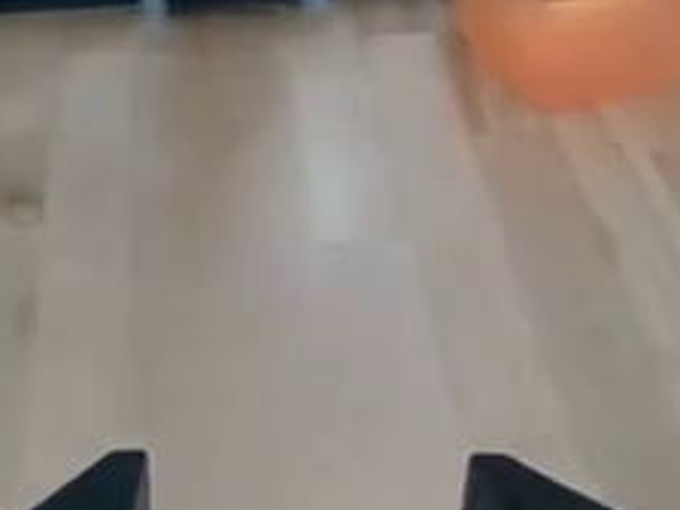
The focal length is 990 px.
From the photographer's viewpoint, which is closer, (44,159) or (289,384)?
(289,384)

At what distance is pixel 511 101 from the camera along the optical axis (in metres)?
0.61

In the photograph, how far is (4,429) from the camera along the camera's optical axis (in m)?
0.41

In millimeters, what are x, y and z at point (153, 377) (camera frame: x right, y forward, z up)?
(-85, 439, -56)

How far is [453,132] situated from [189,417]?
24.8cm

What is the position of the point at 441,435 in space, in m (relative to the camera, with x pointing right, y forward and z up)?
(0.042, 0.423, -0.077)

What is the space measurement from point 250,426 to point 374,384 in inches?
2.36

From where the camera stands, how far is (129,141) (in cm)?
56.6

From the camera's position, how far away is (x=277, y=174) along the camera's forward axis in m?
0.55

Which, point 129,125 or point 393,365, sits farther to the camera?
point 129,125

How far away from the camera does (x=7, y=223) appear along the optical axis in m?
0.51

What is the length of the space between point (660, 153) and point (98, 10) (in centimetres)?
36.6

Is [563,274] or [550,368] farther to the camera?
[563,274]

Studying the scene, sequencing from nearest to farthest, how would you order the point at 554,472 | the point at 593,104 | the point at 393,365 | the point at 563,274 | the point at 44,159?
1. the point at 554,472
2. the point at 393,365
3. the point at 563,274
4. the point at 44,159
5. the point at 593,104

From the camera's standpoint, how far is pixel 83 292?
1.561ft

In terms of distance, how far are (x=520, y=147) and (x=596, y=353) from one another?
153 mm

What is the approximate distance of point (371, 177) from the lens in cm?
55.0

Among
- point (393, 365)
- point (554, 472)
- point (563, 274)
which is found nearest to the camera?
point (554, 472)

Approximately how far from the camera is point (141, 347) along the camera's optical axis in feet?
1.48

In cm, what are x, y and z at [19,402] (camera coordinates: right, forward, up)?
(-14.4, 42.4, -6.6)

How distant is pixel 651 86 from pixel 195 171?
273mm

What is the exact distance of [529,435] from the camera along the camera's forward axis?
0.43 meters

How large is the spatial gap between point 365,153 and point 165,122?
0.12 m
